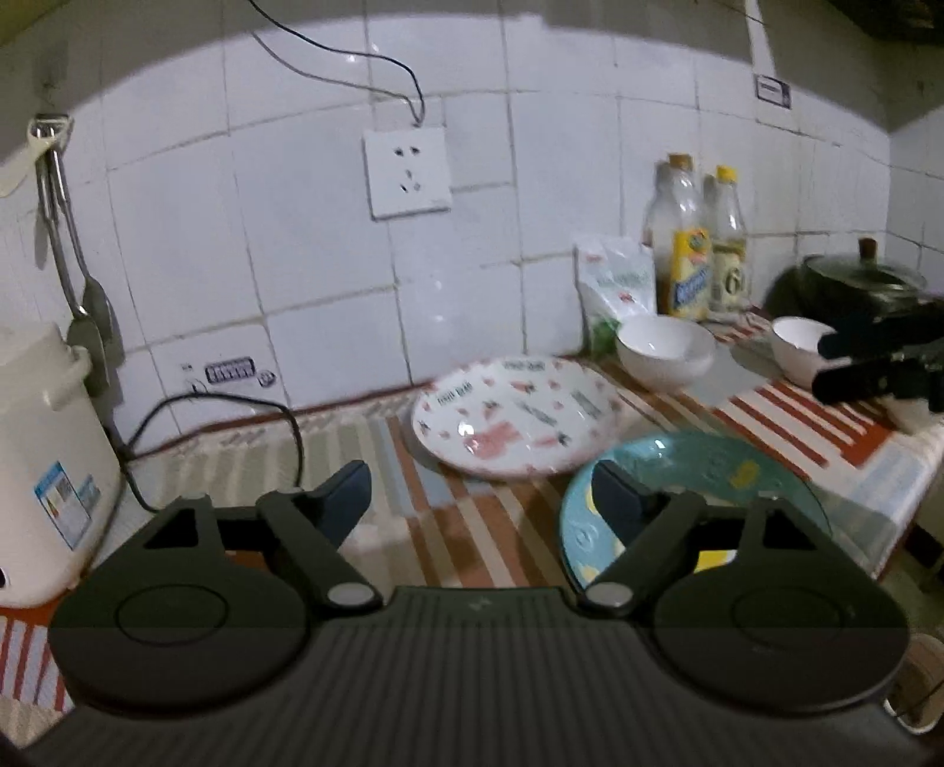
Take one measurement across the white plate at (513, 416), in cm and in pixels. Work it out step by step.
Real span ≈ 20.4 cm
Opposite edges: (412, 421), (627, 414)
Span in the image = √((627 − 412)² + (421 − 414)²) = 215 px
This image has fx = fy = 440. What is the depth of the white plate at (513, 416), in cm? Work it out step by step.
Distance from the camera = focal length × real span ÷ span in the image = 440 × 20.4 ÷ 215 = 41.7 cm
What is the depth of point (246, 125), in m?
0.35
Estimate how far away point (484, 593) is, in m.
0.06
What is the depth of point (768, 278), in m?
0.69
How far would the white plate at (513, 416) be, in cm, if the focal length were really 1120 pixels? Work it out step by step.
Distance from the camera = focal length × real span ÷ span in the image = 1120 × 20.4 ÷ 215 = 106.3 cm
